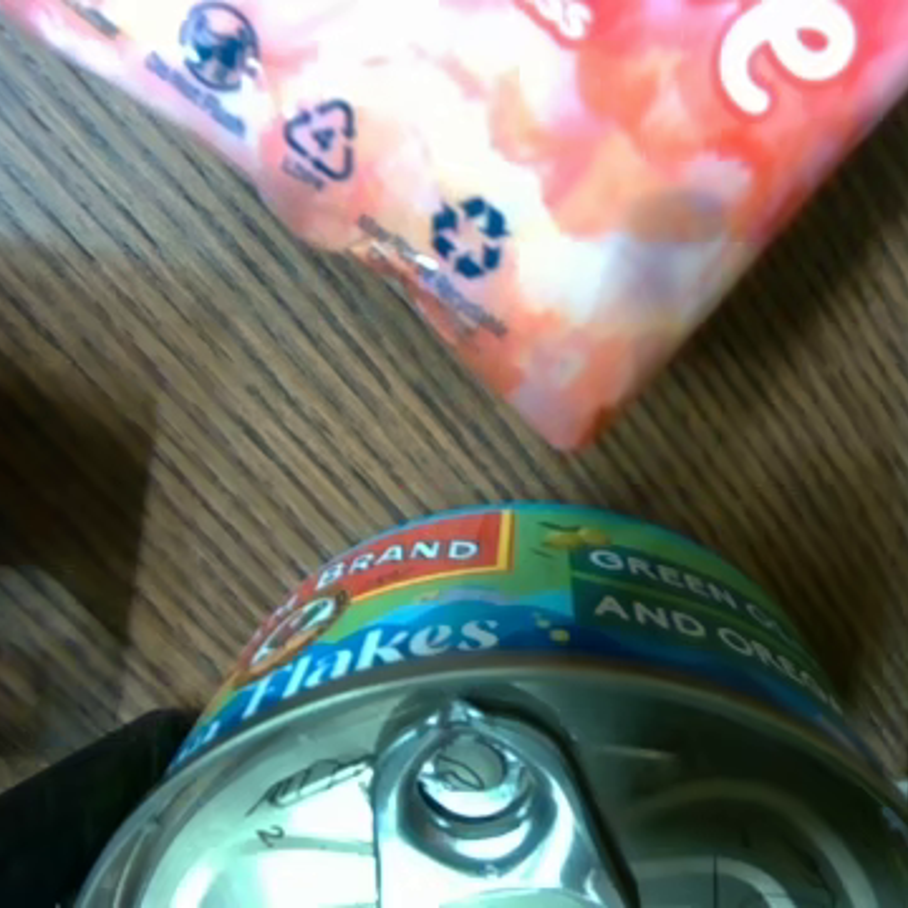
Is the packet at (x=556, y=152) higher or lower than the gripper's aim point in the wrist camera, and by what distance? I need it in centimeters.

About 6.7 centimeters up.

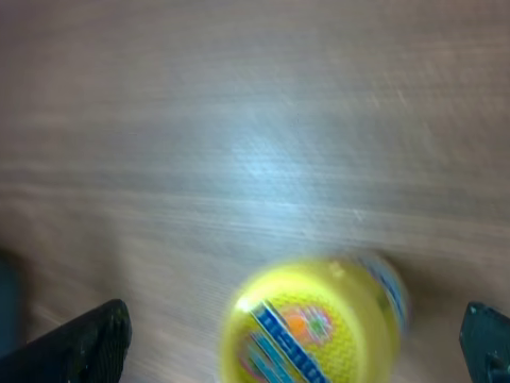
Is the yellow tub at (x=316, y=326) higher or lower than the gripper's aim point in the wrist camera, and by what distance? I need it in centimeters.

About 0.9 centimeters down.

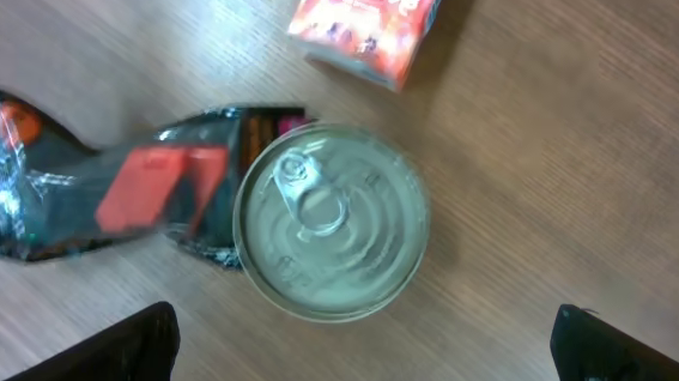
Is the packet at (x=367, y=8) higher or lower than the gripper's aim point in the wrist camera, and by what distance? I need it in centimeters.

About 6.9 centimeters up.

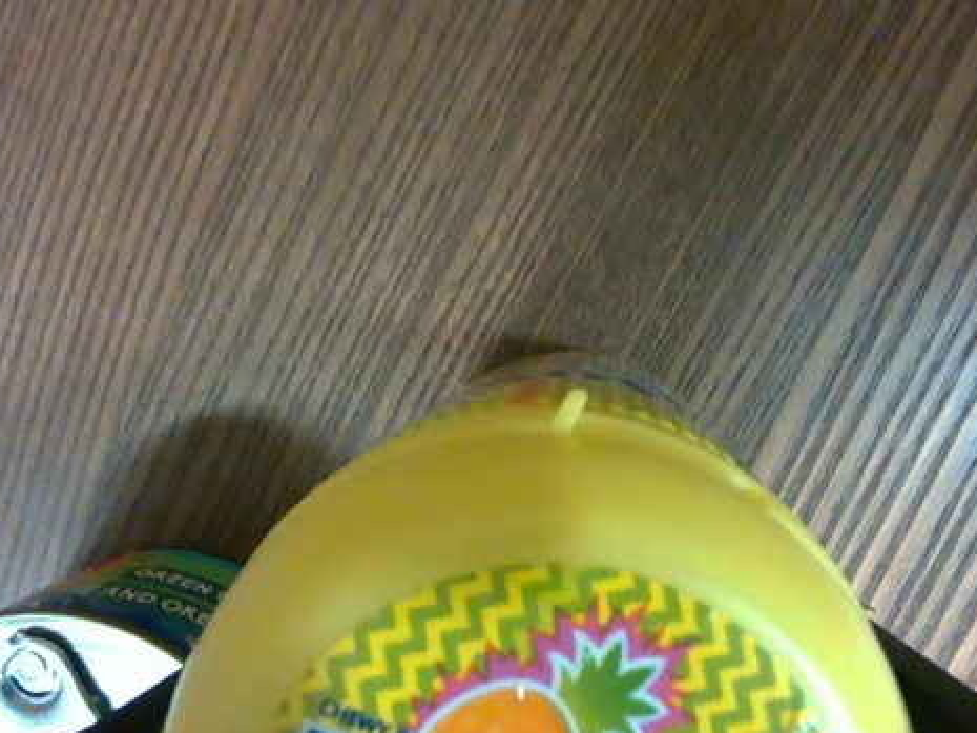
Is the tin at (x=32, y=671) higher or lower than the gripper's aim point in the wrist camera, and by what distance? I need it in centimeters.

About 2.2 centimeters down.

